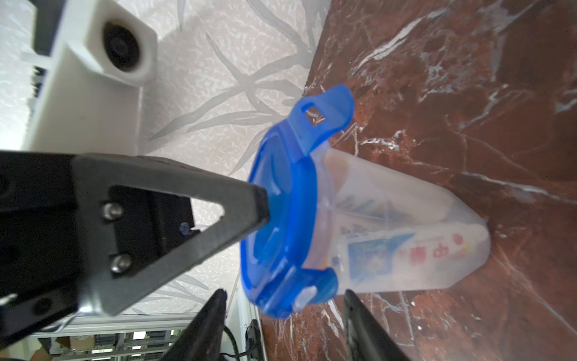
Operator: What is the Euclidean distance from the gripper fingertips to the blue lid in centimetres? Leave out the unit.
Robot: 2.7
